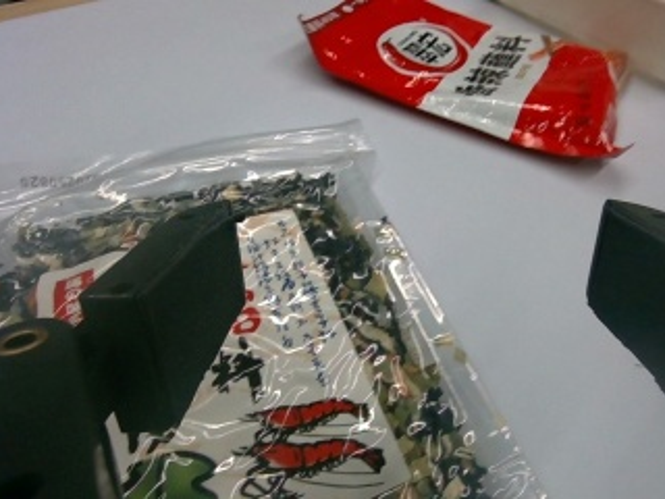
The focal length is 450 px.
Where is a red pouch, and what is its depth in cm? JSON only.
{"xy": [524, 88], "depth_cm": 28.1}
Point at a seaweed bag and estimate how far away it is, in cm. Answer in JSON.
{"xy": [341, 410], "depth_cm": 14.7}
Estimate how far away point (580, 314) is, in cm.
19.5
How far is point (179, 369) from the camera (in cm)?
7.4
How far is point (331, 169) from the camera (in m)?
0.226
